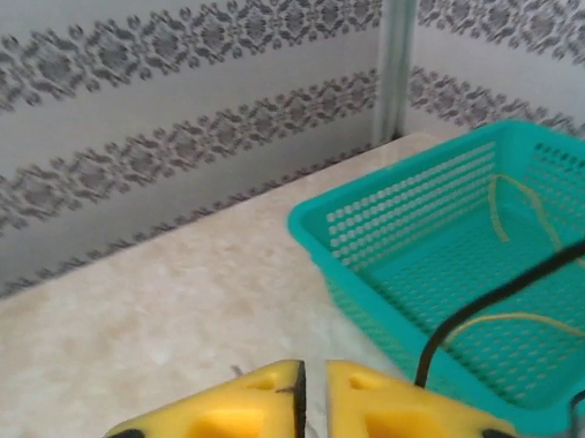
Which one is farther, camera-wise: the spot at (316, 198) or the spot at (226, 138)? -> the spot at (226, 138)
Which one is farther, camera-wise: the spot at (149, 206) or the spot at (328, 342)? -> the spot at (149, 206)
Which one is farther, camera-wise: the spot at (406, 387) or the spot at (307, 108)? -> the spot at (307, 108)
the depth at the spot at (392, 35)? Give it in mm. -> approximately 687 mm
